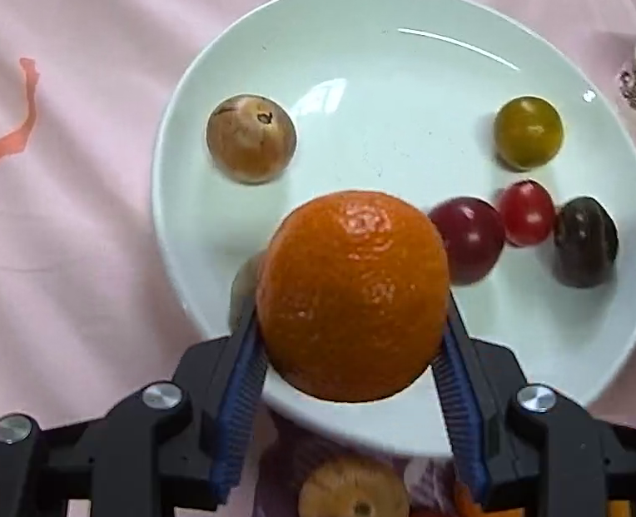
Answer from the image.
Prompt: Camera-wise, the dark purple fruit at pixel x=585, y=242 or pixel x=376, y=12, which is closer?
Response: Of pixel x=376, y=12 and the dark purple fruit at pixel x=585, y=242, the one nearer the lens is the dark purple fruit at pixel x=585, y=242.

Prompt: The dark purple fruit at pixel x=585, y=242 and the red tomato at pixel x=527, y=213: distance? Measure in cm.
Response: A straight line from the dark purple fruit at pixel x=585, y=242 to the red tomato at pixel x=527, y=213 would be 3.3 centimeters long.

Prompt: Give me the range from the camera to pixel x=318, y=363. Measure in cm.
Response: Judging by eye, pixel x=318, y=363 is 9.4 centimeters from the camera.

Prompt: how far is the dark red plum at pixel x=469, y=241 from the brown fruit at pixel x=252, y=136 in real life
Measure in cm.
Response: The distance of the brown fruit at pixel x=252, y=136 from the dark red plum at pixel x=469, y=241 is about 10.3 centimeters.

Prompt: Which of the brown fruit at pixel x=252, y=136 and the white plate at pixel x=396, y=32 is at the front, depth-wise?
Response: Between the brown fruit at pixel x=252, y=136 and the white plate at pixel x=396, y=32, the one closer to the camera is the brown fruit.

